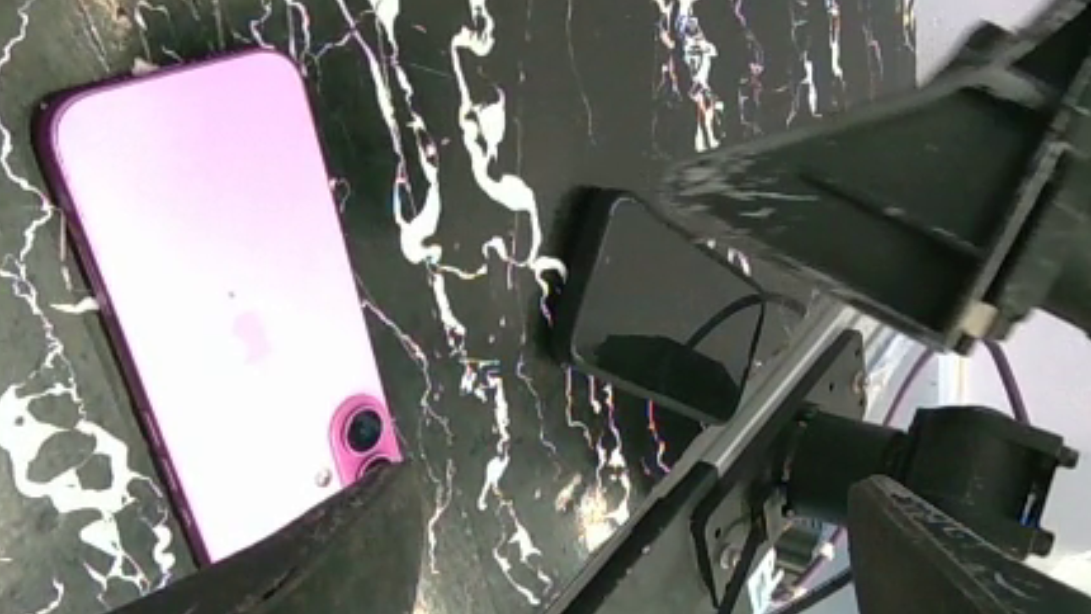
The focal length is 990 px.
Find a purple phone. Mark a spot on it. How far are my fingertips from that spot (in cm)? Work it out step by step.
Where the fingertips would meet: pixel (640, 493), depth ≈ 14.9 cm
Purple phone: pixel (189, 176), depth ≈ 25.0 cm
Forward = object depth − fingertip depth = 25.0 − 14.9 = 10.1 cm
Right of the fingertips ≈ -11.6 cm
Down from the fingertips ≈ -6.7 cm
Distance = √(forward² + right² + down²) = √(10.1² + (-11.6)² + (-6.7)²) = 16.8 cm
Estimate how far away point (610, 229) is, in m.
0.403
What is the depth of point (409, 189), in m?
0.320
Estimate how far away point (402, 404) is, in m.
0.333
